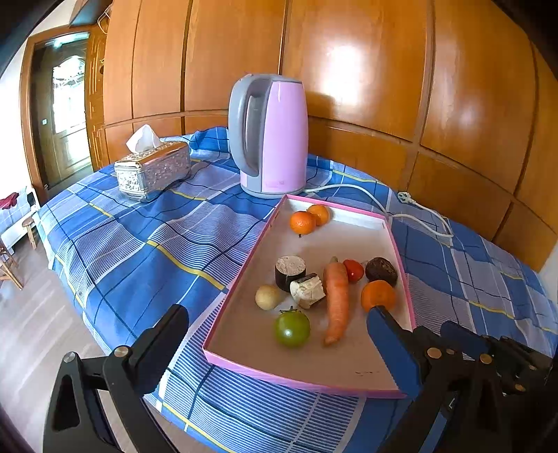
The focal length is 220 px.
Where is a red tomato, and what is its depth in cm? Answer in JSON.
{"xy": [355, 271], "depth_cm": 24.6}
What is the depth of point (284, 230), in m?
0.330
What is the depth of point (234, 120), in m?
0.286
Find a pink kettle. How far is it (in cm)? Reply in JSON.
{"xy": [268, 117], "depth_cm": 32.2}
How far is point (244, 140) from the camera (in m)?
0.312
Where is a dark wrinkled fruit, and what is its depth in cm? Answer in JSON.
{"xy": [378, 268], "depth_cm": 24.9}
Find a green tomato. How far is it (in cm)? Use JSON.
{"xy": [291, 324], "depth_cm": 17.2}
